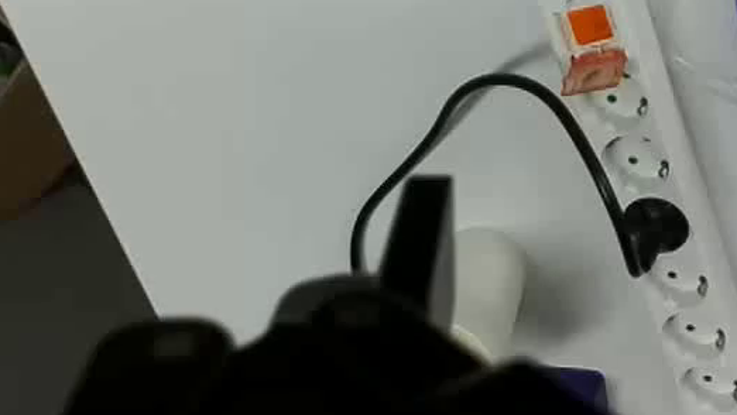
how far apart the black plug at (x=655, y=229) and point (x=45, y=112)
33.6in
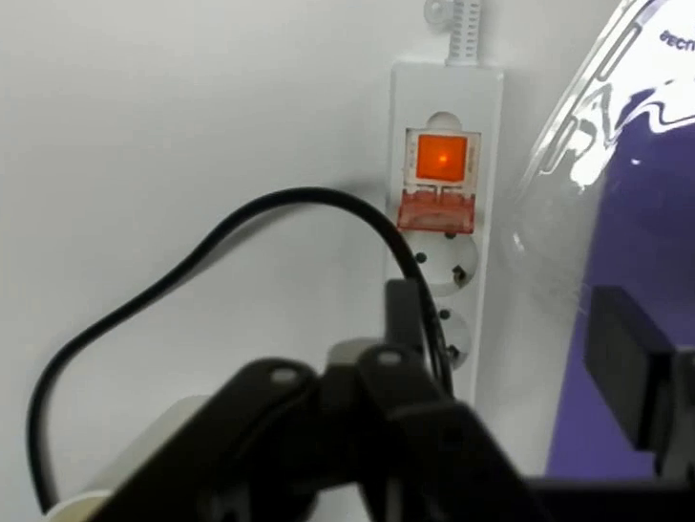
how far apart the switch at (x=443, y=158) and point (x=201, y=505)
9.5in
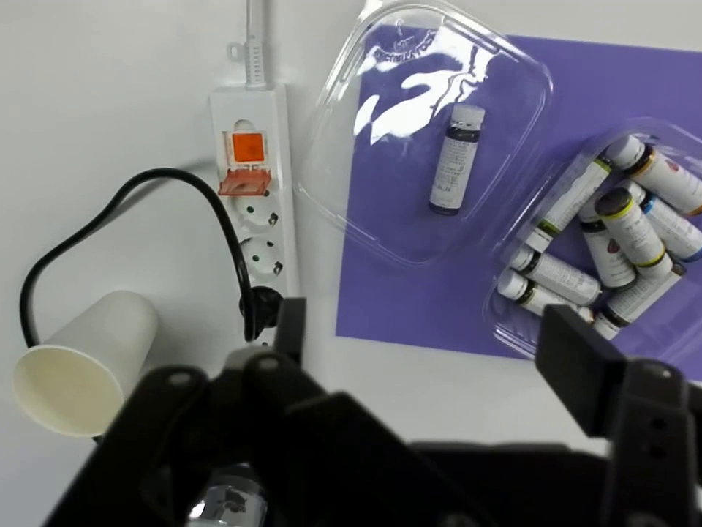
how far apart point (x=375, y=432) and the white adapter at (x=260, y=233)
13.4in
